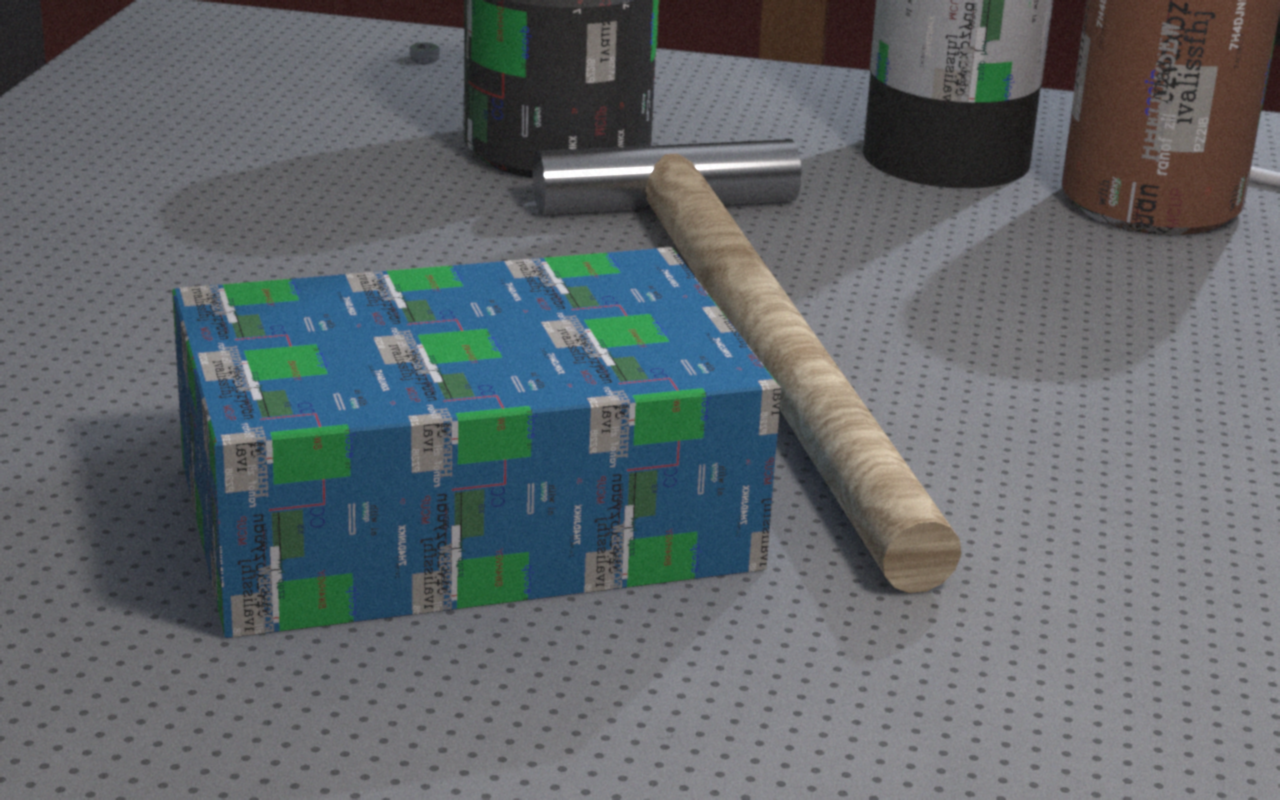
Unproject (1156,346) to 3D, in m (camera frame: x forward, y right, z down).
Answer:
(0.828, 0.195, -0.020)

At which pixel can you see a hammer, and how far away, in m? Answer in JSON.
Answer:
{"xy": [766, 324], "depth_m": 0.776}

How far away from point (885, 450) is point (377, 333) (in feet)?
0.54

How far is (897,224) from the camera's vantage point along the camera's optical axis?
0.93 metres

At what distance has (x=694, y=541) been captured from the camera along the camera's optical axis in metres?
0.66

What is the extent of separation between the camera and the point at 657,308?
688 mm

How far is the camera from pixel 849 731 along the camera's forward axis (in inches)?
23.64

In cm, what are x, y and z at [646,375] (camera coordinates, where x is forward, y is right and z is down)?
(64.6, 0.2, -0.7)

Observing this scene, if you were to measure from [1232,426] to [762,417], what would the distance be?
0.699 feet

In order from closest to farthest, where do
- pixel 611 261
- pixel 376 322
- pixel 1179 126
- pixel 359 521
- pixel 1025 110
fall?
pixel 359 521
pixel 376 322
pixel 611 261
pixel 1179 126
pixel 1025 110

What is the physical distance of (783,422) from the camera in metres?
0.76

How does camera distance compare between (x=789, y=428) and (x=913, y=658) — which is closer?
(x=913, y=658)

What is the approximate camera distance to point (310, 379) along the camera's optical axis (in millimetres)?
634

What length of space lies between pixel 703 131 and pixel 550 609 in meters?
0.41

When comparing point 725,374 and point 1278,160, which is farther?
point 1278,160

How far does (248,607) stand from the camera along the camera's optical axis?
62.5 centimetres

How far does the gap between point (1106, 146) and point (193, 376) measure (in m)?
0.44

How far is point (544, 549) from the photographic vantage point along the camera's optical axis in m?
0.65
